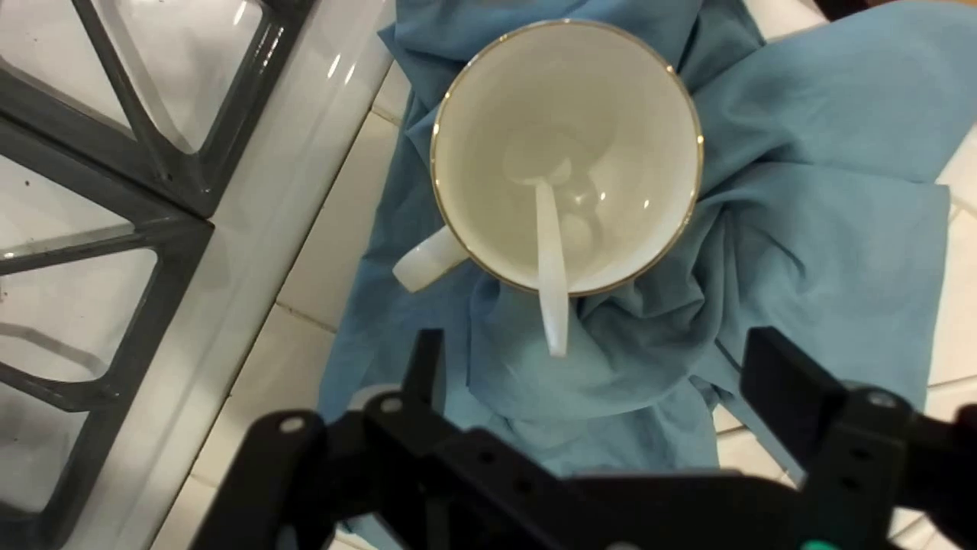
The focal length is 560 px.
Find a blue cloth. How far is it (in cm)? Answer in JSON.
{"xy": [836, 108], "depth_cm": 26.9}
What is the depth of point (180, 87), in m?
0.301
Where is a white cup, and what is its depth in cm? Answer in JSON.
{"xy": [568, 94], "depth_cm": 20.1}
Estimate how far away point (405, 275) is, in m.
0.208
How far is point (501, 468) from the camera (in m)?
0.089
